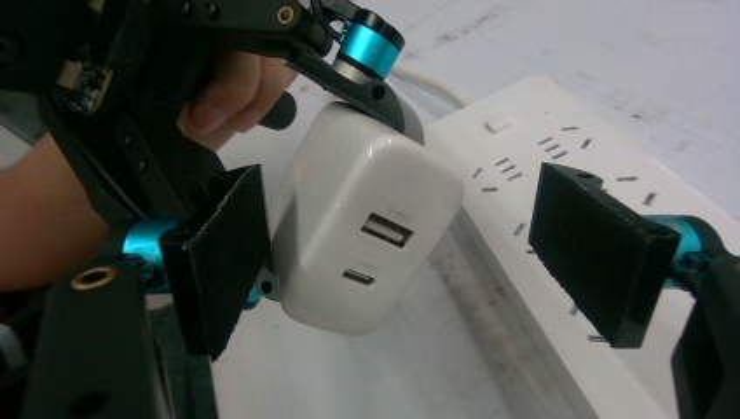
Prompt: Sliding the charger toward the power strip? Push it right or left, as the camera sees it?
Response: right

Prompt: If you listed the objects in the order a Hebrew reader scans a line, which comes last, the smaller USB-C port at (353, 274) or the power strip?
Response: the smaller USB-C port

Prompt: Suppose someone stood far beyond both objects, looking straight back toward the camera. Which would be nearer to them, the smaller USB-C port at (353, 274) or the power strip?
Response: the power strip

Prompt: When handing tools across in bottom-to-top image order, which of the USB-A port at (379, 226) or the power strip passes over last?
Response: the power strip

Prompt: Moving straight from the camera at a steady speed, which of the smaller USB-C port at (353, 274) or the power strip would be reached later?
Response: the power strip

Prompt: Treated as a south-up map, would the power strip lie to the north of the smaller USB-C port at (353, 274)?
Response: no

